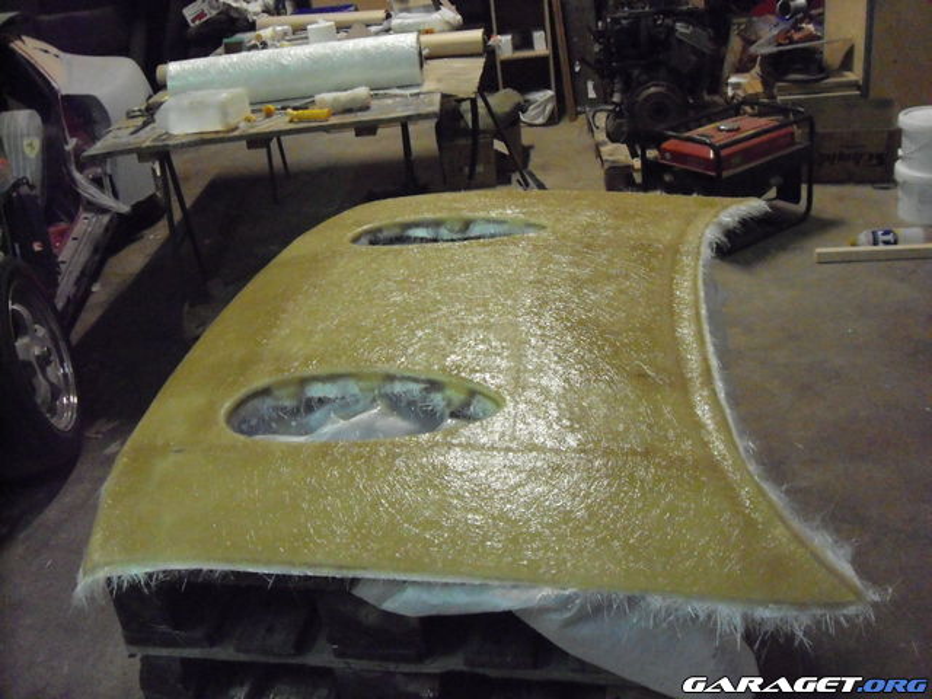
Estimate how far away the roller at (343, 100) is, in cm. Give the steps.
Edges: (314, 105), (372, 95)
Real size ≈ 22.0 cm
Size in the image = √((372 − 314)² + (105 − 95)²) = 59 px
Focal length ≈ 1000 px
Depth = focal length × real size / size in the image = 1000 × 22.0 / 59 = 372.9 cm
